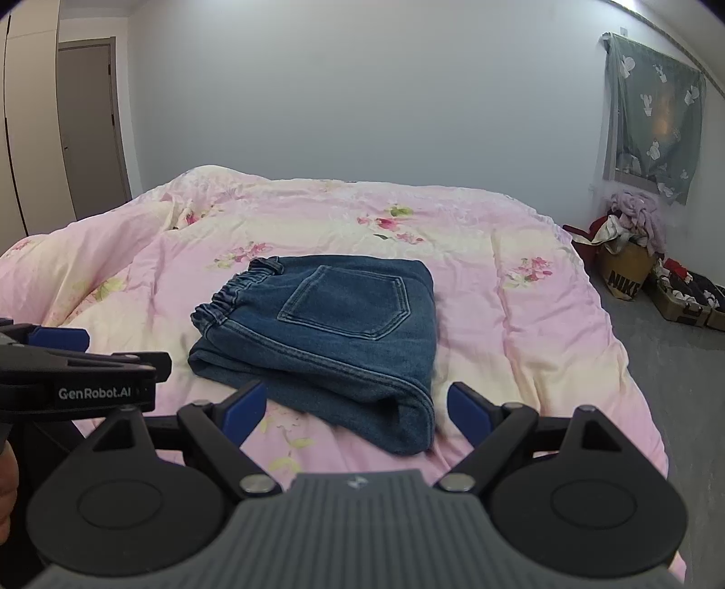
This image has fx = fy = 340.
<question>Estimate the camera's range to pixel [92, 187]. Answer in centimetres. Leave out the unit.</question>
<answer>213.2</answer>
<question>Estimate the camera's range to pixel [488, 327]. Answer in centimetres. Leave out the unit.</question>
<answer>44.2</answer>
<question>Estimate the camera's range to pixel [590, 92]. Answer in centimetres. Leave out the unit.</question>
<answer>138.8</answer>
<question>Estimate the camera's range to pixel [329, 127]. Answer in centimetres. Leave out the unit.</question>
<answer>187.6</answer>
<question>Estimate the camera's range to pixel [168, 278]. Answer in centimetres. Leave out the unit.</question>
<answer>60.4</answer>
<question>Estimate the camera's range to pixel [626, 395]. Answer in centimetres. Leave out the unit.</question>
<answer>29.4</answer>
